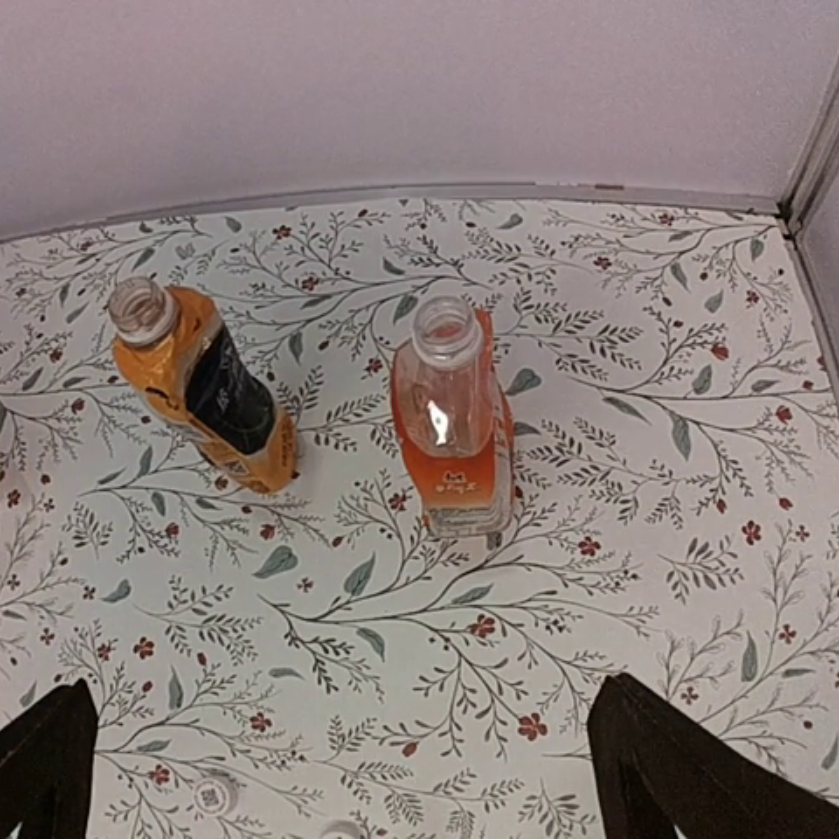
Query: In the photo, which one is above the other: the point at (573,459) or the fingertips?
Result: In the photo, the point at (573,459) is above the fingertips.
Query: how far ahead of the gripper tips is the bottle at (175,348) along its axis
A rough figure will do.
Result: That'd be 8 inches.
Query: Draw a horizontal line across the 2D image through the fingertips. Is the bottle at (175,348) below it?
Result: No.
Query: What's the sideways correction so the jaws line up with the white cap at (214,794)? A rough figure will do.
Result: Around 3 inches to the left.
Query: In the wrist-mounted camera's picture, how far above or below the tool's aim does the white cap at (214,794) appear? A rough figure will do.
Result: Should be 12 inches down.
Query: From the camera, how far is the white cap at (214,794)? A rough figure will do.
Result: I'd say 14 inches.
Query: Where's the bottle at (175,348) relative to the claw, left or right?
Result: Hmm, left.
